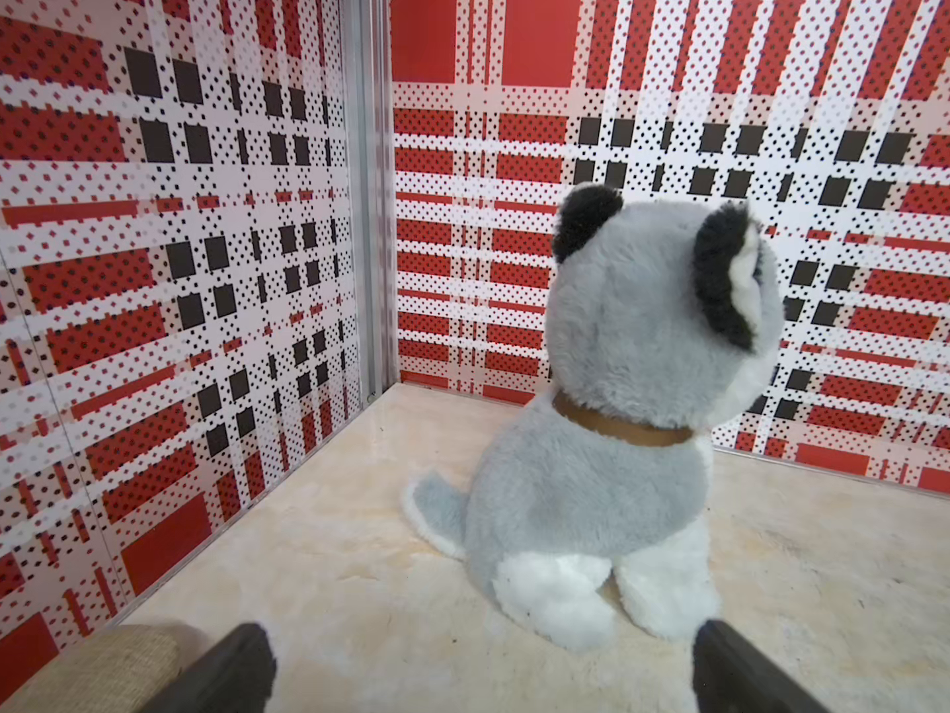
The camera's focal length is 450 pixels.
Is the grey plush dog at <584, 503> sitting left or right of the fingertips?
Answer:
right
In the approach direction, what's the distance between the fingertips and the grey plush dog at <584, 503>?
Answer:
0.117 m
